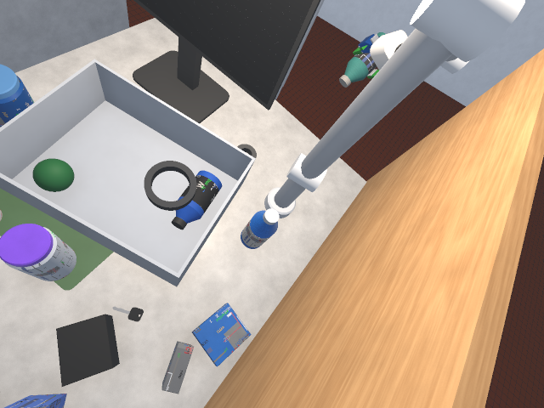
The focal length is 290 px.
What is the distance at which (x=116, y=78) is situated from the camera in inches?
24.53

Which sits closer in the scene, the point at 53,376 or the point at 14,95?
the point at 53,376

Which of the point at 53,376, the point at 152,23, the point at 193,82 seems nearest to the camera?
the point at 53,376

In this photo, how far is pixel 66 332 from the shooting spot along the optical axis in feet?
1.51

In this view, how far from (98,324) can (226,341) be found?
0.23 metres

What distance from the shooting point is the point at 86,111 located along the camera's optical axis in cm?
67.1

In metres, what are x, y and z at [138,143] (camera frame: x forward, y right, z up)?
(0.696, -0.323, 0.147)

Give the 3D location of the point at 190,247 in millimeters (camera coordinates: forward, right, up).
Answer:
(641, -181, -97)

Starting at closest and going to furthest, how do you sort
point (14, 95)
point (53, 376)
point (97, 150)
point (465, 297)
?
point (465, 297) → point (53, 376) → point (14, 95) → point (97, 150)

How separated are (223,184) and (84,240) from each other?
321mm

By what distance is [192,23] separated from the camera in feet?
2.04

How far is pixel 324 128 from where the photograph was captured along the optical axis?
2.15m

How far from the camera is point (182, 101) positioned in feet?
2.54

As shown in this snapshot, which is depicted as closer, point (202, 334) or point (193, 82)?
point (202, 334)

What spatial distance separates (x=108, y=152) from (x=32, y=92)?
224 mm

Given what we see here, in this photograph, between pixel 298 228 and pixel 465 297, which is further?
pixel 298 228

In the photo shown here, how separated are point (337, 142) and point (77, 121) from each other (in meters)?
0.60

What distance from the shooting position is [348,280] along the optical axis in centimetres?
42.1

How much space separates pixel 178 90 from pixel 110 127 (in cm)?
20.3

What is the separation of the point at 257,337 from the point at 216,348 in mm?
88

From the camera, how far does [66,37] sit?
3.184ft

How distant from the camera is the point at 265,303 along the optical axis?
0.65m

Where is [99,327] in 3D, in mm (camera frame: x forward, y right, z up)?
(475, -284, -204)
